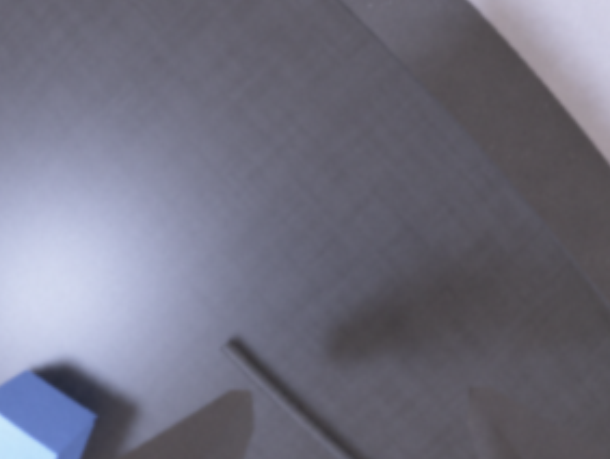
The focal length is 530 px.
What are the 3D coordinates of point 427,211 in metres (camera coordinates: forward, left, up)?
(0.191, -0.044, 0.007)

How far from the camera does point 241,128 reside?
0.632ft

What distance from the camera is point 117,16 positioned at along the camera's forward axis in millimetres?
192

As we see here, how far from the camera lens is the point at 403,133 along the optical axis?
0.189 metres

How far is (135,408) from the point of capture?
0.667 feet

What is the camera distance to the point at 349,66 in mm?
189

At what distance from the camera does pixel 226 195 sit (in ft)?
0.639

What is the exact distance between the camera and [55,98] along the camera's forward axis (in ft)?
0.643

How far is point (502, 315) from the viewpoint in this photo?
0.629 feet
